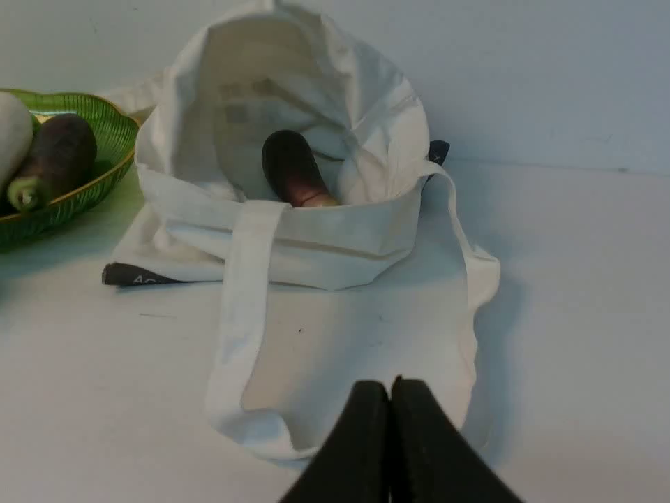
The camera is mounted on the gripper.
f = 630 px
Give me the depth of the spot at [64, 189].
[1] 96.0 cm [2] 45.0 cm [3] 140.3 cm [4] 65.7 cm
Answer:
[2] 45.0 cm
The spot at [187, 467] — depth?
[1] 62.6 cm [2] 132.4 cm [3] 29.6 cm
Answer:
[3] 29.6 cm
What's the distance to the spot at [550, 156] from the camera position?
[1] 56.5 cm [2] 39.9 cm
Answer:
[1] 56.5 cm
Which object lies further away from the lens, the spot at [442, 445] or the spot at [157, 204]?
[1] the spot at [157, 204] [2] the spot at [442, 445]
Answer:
[1] the spot at [157, 204]
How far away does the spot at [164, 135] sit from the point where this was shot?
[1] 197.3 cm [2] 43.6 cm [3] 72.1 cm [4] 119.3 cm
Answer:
[2] 43.6 cm
